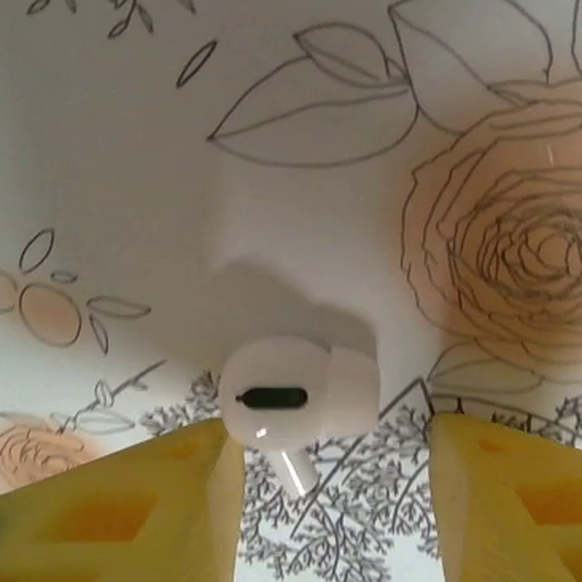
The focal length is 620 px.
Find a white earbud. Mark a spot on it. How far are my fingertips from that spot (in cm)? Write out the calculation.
Where the fingertips would meet: at (336, 442), depth ~ 9.3 cm
White earbud: at (290, 393), depth ~ 8.7 cm
Forward = object depth - fingertip depth = 8.7 - 9.3 = -0.6 cm
Right of the fingertips ~ -0.7 cm
Down from the fingertips ~ -0.9 cm
Distance = sqrt(forward**2 + right**2 + down**2) = sqrt((-0.6)**2 + (-0.7)**2 + (-0.9)**2) = 1.3 cm
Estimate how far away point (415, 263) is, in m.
0.08
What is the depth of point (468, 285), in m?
0.08
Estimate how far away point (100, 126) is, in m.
0.08
